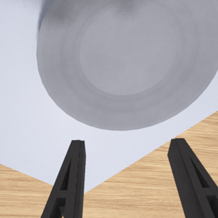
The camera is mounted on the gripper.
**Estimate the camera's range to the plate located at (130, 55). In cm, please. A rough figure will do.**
20 cm.

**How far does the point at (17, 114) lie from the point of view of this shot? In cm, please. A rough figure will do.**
24 cm.

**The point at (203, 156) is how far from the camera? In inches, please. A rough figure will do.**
13 in.

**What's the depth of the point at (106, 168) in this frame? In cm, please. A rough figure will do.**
32 cm.

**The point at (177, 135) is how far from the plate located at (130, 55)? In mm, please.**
135 mm.

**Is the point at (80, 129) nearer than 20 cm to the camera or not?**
No.

